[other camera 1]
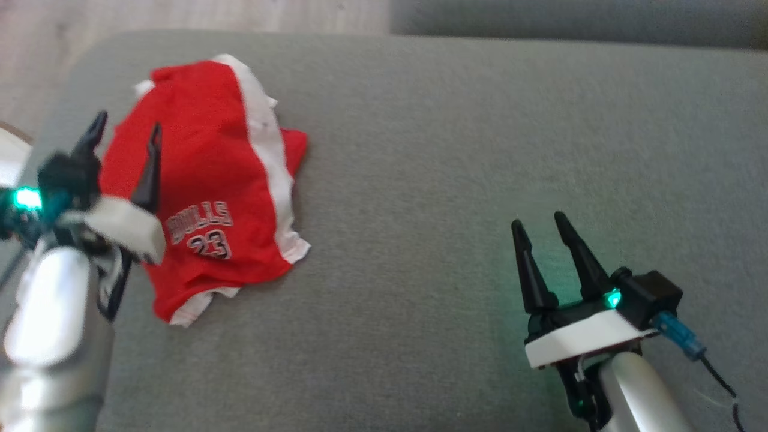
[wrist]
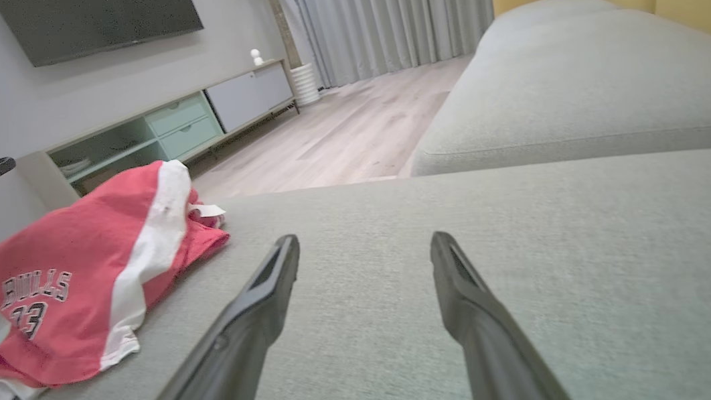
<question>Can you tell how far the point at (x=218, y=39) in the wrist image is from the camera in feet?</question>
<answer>Roughly 9.0 feet</answer>
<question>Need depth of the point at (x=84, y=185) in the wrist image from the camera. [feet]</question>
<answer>Roughly 5.9 feet</answer>
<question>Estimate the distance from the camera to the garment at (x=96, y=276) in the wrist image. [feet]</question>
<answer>Roughly 0.9 feet</answer>
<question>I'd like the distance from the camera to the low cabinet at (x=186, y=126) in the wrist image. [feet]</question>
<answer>Roughly 6.9 feet</answer>
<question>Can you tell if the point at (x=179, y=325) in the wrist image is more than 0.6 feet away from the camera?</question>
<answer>Yep</answer>
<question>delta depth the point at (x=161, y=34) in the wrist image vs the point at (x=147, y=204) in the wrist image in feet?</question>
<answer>Roughly 6.3 feet</answer>
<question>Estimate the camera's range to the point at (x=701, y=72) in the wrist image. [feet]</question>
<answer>Roughly 1.5 feet</answer>
